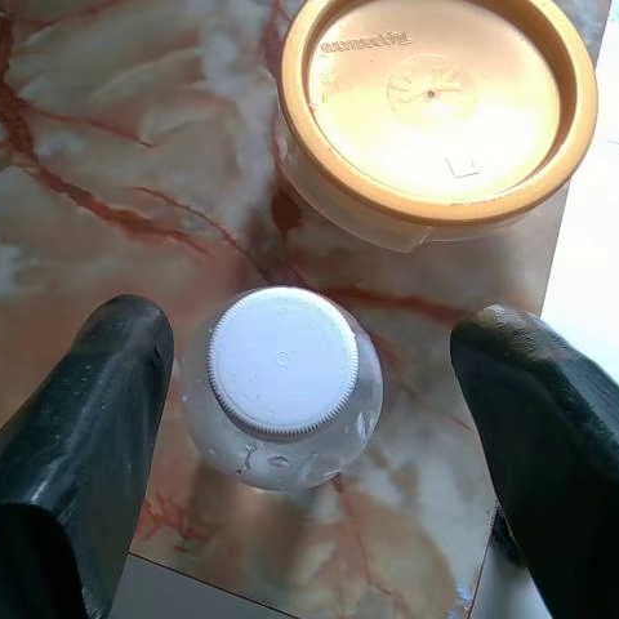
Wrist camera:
Am I right that the white lid is wider than 7 cm? Answer in JSON.
=> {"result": false}
Compare the white lid with the orange container: which one is closer to the camera? Answer in JSON.
=> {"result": "white lid"}
distance the orange container at (439, 116) and the white lid at (284, 347)
(Unit: cm) Answer in JSON.
=> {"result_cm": 14.9}
Give me the range from the camera to the bottle at (284, 379). (Unit: cm) Answer in JSON.
=> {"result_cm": 9.7}
